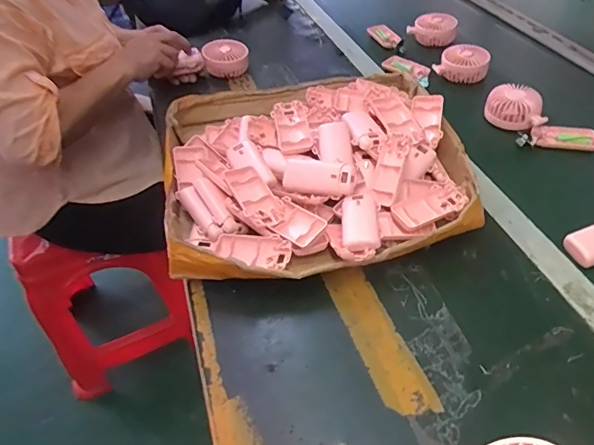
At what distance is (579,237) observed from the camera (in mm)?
537

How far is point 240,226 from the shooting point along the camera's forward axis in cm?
59.9

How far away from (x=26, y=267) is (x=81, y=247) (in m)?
0.123

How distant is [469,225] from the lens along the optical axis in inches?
21.76

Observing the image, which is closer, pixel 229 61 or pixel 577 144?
pixel 577 144

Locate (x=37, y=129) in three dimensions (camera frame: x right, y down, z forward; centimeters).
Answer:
(-38.1, -13.8, 72.6)

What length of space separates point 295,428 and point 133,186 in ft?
2.356

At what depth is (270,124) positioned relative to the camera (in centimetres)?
71.4

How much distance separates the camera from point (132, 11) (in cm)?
132.5

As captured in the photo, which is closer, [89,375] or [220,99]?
[220,99]

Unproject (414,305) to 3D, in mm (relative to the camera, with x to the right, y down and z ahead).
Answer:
(135, 95, 521)

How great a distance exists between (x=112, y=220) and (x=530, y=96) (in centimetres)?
83.9

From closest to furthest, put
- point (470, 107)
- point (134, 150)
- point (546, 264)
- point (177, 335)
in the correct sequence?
point (546, 264) → point (470, 107) → point (134, 150) → point (177, 335)

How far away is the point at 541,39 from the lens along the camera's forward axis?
0.972 m

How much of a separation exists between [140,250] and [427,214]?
73.8 cm

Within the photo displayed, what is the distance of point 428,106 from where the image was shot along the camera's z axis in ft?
2.198

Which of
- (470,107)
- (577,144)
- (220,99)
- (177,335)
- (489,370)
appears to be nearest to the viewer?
(489,370)

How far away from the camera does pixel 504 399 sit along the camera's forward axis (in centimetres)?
43.4

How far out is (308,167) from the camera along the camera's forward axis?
23.83 inches

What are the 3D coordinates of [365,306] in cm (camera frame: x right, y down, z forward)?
(8.0, 9.6, 52.9)

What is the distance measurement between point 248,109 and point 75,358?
0.898m

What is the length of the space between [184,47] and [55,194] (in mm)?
372

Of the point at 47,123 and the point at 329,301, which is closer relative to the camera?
the point at 329,301
